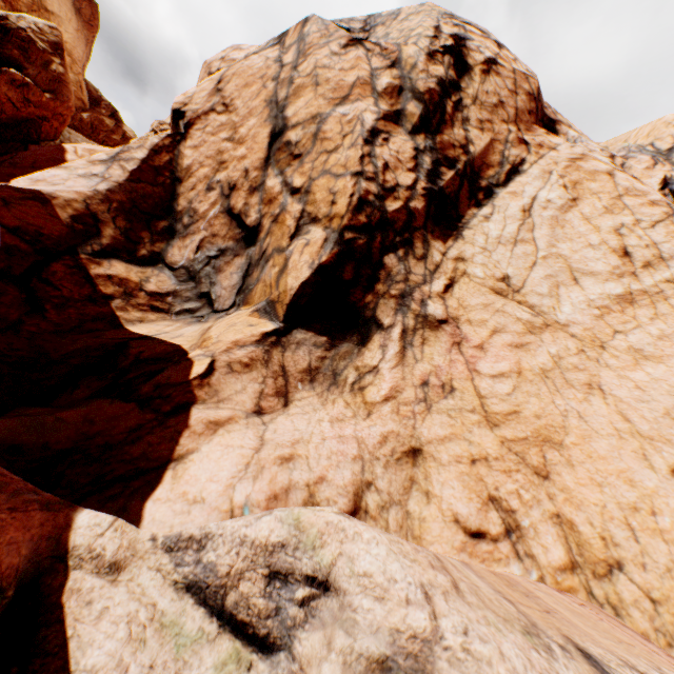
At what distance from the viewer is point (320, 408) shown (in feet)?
32.3

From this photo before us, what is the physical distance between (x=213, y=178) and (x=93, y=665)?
15910mm

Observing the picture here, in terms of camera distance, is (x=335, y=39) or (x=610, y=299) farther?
(x=335, y=39)

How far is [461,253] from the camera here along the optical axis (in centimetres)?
1252

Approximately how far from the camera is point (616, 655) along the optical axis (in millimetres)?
4301

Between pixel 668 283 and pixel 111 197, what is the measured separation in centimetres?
2094

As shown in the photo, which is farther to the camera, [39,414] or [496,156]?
[496,156]

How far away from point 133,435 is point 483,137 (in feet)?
53.1

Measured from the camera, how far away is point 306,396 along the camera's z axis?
1021 centimetres

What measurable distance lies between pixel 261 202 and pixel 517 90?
12.5 m

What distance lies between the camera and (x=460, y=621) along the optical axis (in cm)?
382

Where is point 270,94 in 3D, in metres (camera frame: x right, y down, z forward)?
(-2.94, -10.67, 14.81)

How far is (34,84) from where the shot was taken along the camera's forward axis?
29.9 metres

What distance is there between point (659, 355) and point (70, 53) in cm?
6551

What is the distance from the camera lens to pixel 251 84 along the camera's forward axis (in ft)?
51.1

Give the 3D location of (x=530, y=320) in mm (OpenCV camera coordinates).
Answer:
(6438, -544, 11227)

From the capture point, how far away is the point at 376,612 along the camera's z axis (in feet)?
13.1

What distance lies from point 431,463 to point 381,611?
4764 millimetres

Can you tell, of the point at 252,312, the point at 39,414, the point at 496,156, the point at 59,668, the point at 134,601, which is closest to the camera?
the point at 59,668

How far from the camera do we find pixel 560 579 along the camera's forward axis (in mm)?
7121

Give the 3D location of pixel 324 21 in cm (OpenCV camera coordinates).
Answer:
(-53, -1389, 1484)

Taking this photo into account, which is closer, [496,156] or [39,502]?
[39,502]

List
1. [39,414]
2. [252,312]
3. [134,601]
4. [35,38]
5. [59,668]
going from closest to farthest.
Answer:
[59,668] < [134,601] < [39,414] < [252,312] < [35,38]
